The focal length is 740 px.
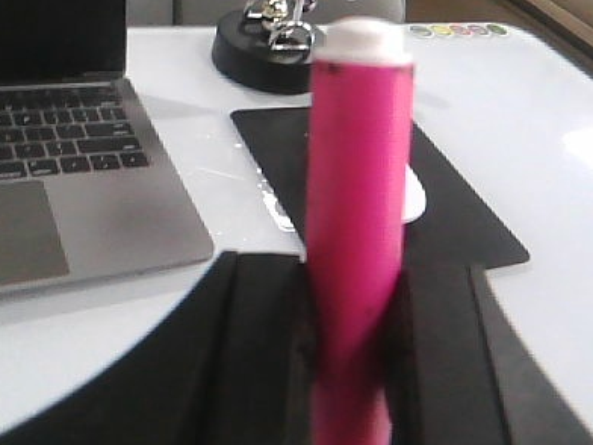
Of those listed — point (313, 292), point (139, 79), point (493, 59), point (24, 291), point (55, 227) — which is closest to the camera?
point (313, 292)

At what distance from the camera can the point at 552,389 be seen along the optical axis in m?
0.085

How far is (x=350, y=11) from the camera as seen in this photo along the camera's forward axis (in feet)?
2.775

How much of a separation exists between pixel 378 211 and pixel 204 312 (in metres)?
0.027

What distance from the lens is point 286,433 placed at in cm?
8.1

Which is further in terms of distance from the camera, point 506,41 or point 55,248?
point 506,41

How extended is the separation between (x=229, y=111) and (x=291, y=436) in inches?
21.05

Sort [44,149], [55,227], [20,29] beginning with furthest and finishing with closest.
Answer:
[20,29] > [44,149] > [55,227]

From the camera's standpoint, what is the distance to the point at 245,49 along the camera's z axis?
0.624 metres

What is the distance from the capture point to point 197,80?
0.628 meters

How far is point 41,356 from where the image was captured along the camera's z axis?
1.292 ft

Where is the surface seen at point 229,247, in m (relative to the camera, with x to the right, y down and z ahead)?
(-0.042, 0.015, 0.481)

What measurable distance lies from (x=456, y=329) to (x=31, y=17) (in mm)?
514

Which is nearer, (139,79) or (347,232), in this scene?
(347,232)

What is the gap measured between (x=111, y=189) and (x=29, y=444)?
1.390ft

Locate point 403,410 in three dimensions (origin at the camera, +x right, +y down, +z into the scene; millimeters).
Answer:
(13, 22, 90)

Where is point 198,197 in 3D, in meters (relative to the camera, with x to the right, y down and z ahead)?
(-0.066, -0.017, 0.512)

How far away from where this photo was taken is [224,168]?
54.2 cm

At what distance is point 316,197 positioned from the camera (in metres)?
0.104

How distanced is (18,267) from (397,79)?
1.209ft

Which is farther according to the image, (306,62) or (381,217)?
(306,62)

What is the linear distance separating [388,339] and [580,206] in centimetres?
53.9

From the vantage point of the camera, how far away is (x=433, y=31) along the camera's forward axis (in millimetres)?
812
